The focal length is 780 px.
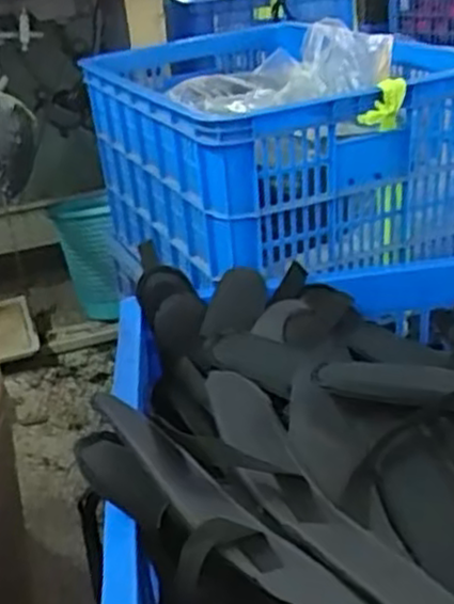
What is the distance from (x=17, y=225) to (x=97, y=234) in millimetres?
313

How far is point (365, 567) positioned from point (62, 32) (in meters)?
1.315

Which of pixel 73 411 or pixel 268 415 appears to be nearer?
pixel 268 415

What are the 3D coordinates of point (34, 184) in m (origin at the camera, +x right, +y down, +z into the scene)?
(-0.463, -0.283, 1.862)

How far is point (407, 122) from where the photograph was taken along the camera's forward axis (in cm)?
97.7

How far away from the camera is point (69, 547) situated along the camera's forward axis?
45.41 inches

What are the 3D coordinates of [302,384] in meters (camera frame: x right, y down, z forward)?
(0.072, 0.080, 0.744)

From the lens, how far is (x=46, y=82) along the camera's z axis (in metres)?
1.716

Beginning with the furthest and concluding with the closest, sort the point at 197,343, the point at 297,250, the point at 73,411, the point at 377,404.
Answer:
the point at 73,411, the point at 297,250, the point at 197,343, the point at 377,404

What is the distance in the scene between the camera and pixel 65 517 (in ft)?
3.869

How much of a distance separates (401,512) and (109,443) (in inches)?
10.42

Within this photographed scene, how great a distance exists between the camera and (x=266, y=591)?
1.705 feet

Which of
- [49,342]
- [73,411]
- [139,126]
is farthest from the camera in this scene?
[49,342]

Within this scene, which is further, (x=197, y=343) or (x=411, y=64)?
(x=411, y=64)

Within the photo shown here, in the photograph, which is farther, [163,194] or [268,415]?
[163,194]

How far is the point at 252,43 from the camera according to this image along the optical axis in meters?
1.377

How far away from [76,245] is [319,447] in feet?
3.475

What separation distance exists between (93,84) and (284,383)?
25.82 inches

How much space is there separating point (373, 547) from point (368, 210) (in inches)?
20.25

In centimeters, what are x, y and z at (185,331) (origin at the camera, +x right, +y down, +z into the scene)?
(-4.9, 3.4, 89.2)

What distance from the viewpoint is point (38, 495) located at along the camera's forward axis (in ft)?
4.089

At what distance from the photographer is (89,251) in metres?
1.588

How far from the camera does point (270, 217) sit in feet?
3.078
